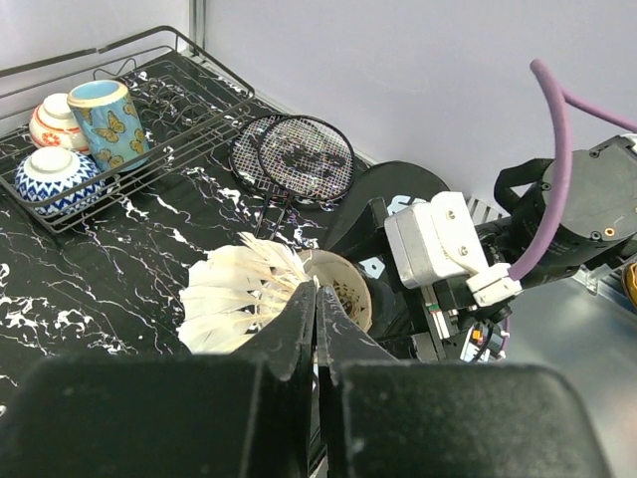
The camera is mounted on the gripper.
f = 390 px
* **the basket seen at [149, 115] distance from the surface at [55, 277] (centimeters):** 36.6
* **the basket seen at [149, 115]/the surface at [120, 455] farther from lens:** basket seen at [149, 115]
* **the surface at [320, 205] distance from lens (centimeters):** 72.7
